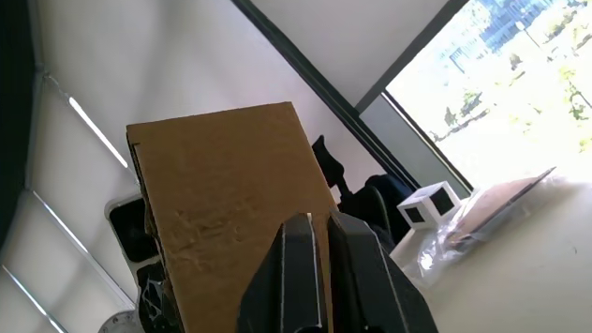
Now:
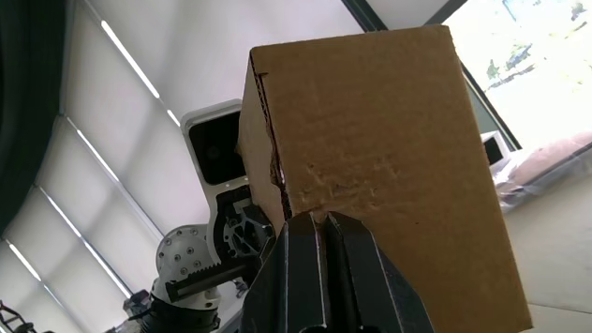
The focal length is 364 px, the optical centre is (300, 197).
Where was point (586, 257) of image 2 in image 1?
[526, 300]
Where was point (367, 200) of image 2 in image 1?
moved
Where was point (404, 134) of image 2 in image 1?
moved
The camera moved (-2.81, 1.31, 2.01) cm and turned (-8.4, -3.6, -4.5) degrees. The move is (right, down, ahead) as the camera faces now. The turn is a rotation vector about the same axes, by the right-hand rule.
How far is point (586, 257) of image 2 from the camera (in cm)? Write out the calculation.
Match in image 1: (526, 300)
Lens distortion: too large to triangulate
Depth ~ 34.0 cm
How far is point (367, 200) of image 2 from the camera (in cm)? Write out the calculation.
Match in image 1: it moved, so can't triangulate
Depth ~ 10.6 cm
